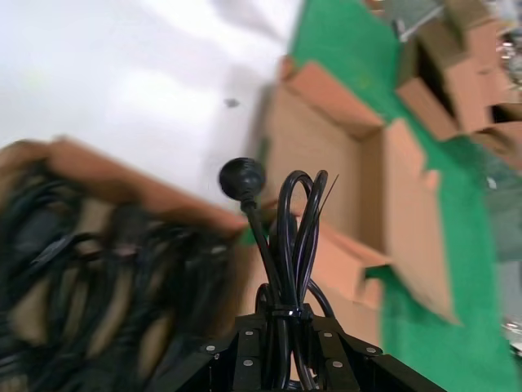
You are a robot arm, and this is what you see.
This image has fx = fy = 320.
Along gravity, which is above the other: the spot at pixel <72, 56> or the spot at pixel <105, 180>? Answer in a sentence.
It's the spot at pixel <105, 180>.

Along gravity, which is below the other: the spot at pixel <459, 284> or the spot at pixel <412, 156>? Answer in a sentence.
The spot at pixel <459, 284> is lower.

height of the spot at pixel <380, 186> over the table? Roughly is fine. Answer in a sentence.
Its height is 4 cm.

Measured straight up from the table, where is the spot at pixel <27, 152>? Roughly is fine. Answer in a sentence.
It's 5 cm up.

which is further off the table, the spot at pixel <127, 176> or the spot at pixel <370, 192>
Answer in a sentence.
It's the spot at pixel <127, 176>.

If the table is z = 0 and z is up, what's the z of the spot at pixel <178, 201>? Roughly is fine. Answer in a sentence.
It's 5 cm up.

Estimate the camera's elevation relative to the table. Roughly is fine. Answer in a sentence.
The camera is at 31 cm.

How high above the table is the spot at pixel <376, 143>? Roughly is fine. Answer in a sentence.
It's 3 cm up.

